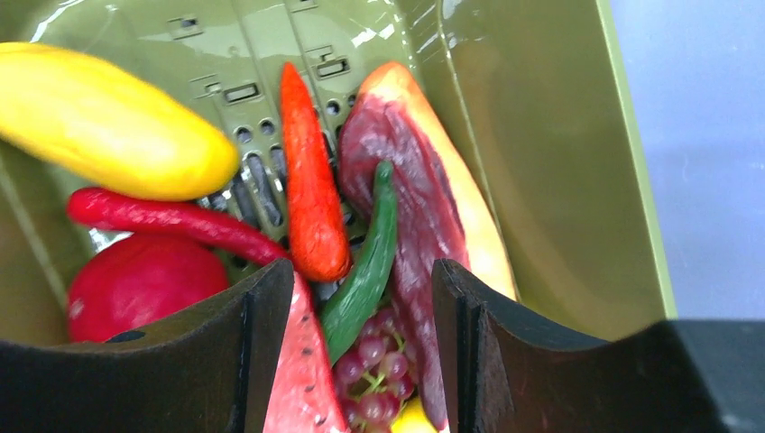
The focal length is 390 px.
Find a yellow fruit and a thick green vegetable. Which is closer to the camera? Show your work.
Yellow fruit: at (86, 116), depth ≈ 17.9 cm
Thick green vegetable: at (352, 306), depth ≈ 22.9 cm
Depths: 17.9 < 22.9
Answer: yellow fruit
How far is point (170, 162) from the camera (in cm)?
19.8
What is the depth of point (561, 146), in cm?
20.2
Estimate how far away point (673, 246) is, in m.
0.329
